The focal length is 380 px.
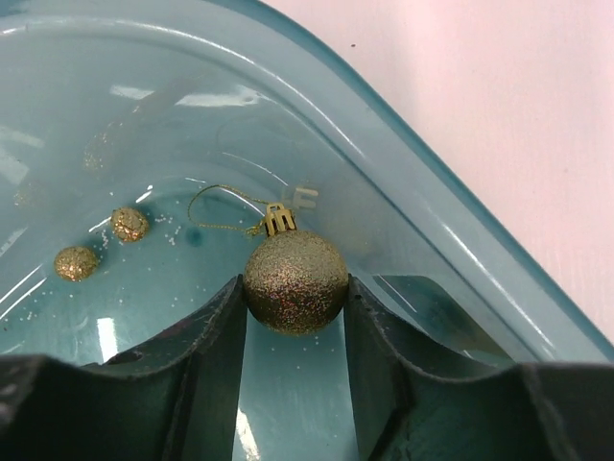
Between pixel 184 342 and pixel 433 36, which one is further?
pixel 433 36

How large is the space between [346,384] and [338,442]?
0.068 metres

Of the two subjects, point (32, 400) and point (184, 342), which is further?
point (184, 342)

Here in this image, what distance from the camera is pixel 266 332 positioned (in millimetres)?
151

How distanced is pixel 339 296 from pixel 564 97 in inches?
5.16

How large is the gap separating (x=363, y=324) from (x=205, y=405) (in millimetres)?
48

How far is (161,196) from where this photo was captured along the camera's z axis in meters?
0.146

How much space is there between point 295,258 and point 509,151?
105 mm

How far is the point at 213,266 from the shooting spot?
5.87 inches

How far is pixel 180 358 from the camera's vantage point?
7.1cm

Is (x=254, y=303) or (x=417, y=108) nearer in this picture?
(x=254, y=303)

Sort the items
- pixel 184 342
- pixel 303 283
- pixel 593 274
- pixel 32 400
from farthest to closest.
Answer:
pixel 593 274 > pixel 303 283 > pixel 184 342 > pixel 32 400

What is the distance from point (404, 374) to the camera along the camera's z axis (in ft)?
0.213

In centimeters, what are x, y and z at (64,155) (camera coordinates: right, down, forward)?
(-9.2, -3.0, 14.2)

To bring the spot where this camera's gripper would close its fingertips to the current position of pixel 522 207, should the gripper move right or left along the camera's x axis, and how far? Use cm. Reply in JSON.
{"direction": "right", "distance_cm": 9.6}

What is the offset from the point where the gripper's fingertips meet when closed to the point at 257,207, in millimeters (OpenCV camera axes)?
(-16, -30, 0)

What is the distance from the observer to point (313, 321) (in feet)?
0.405

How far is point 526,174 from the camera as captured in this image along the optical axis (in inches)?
6.25

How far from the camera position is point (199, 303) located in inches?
5.88

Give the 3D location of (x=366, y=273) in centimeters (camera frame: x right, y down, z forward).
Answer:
(2.5, 1.6, 15.7)

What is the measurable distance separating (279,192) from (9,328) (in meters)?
0.119

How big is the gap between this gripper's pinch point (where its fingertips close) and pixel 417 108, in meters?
0.087

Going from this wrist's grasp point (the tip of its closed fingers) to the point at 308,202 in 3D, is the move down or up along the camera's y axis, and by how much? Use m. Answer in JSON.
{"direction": "up", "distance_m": 0.033}

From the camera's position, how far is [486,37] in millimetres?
156

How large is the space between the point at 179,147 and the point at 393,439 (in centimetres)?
12.1

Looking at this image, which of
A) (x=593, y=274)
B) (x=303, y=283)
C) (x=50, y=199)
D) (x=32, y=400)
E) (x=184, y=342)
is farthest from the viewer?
(x=593, y=274)

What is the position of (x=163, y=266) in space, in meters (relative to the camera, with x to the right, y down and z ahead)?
(-0.057, 0.013, 0.148)
